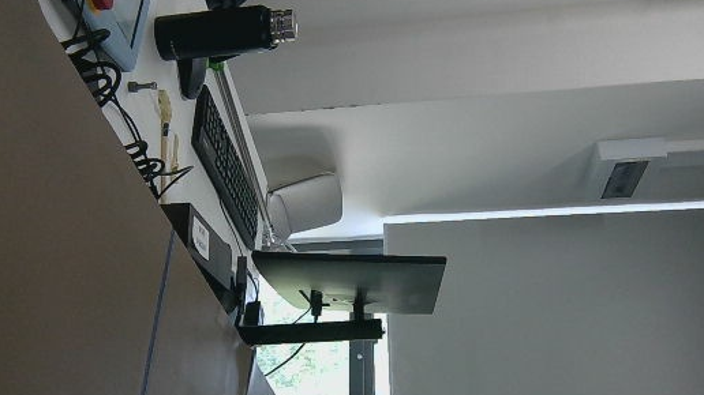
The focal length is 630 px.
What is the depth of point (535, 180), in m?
2.668
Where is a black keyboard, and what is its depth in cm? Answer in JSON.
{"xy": [212, 143], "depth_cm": 124.9}
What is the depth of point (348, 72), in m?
2.389
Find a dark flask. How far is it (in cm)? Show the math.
Location: (227, 32)
Endpoints: (156, 39), (295, 25)
Size in the image = √((295 − 156)² + (39 − 25)²) = 140 px
Real size ≈ 22.5 cm
Depth = focal length × real size / size in the image = 630 × 22.5 / 140 = 101.2 cm
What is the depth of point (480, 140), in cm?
246.4
